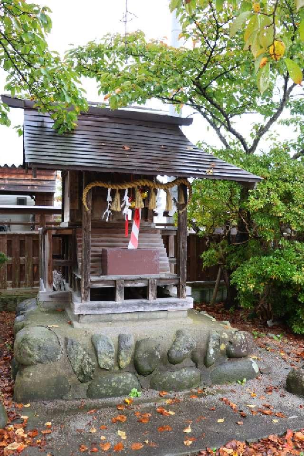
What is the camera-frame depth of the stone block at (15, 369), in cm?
588.7
